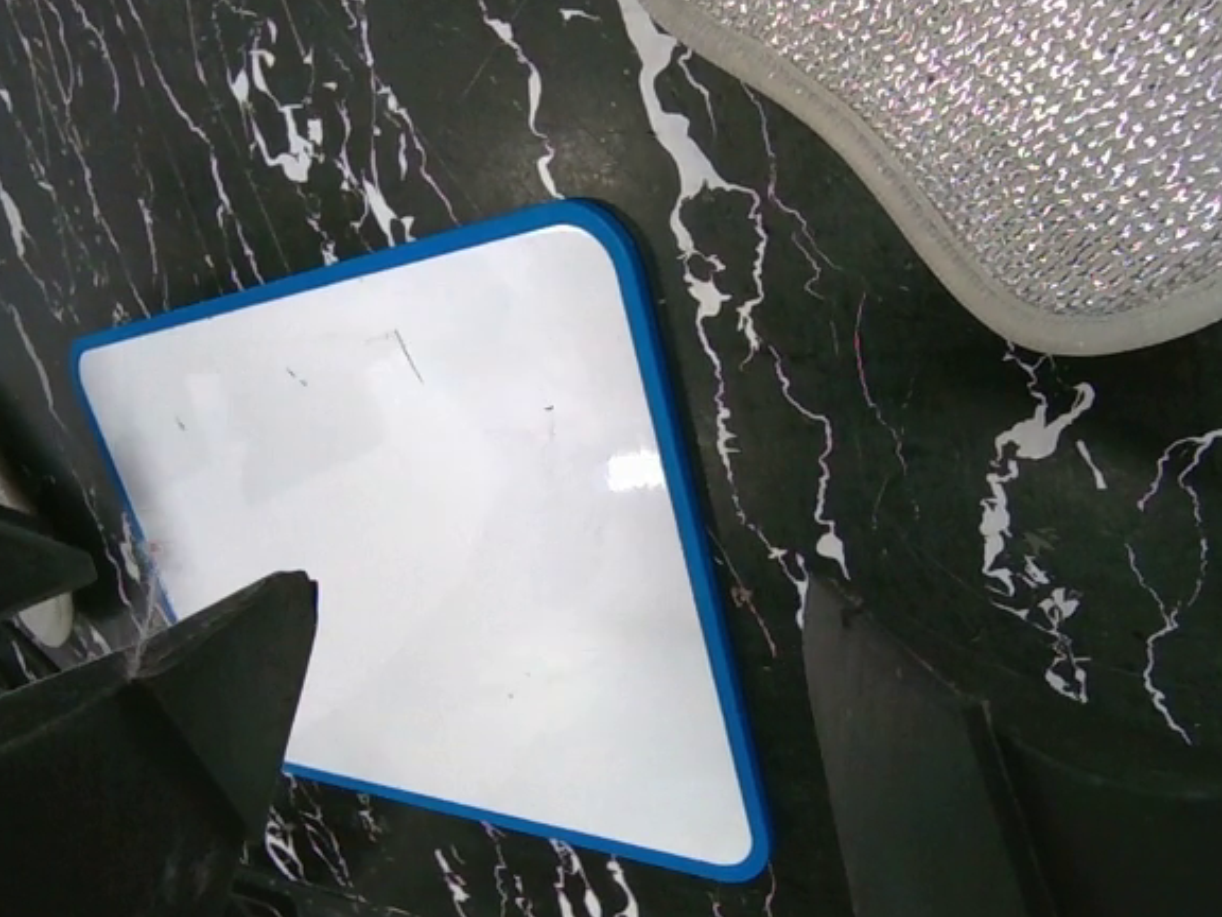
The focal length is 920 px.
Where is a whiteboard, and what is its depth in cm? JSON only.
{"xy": [389, 427], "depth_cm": 30.2}
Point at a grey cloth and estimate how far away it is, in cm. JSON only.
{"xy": [1125, 136], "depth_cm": 15.1}
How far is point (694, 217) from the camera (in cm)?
21.8
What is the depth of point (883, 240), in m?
0.20
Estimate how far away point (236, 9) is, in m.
0.27
